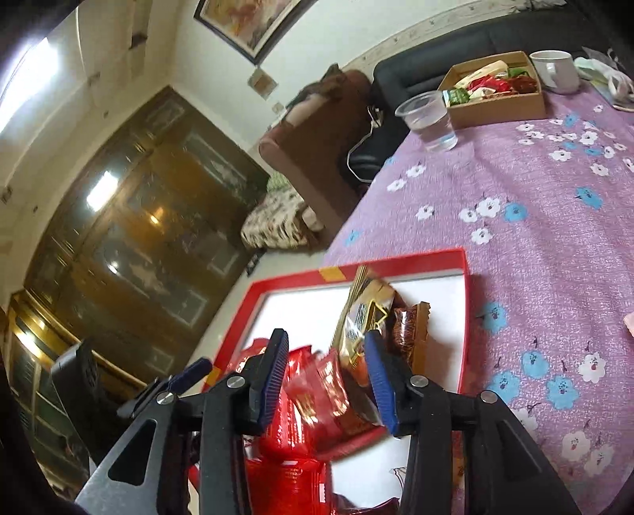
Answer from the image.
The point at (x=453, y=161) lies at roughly 244 mm from the camera.
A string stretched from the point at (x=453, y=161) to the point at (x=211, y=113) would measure 3379 mm.
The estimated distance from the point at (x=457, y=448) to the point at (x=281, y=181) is 2567 mm.
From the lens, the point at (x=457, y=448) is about 95 mm away.
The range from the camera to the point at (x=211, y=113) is 2458 mm.
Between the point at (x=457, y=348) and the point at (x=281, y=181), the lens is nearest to the point at (x=457, y=348).
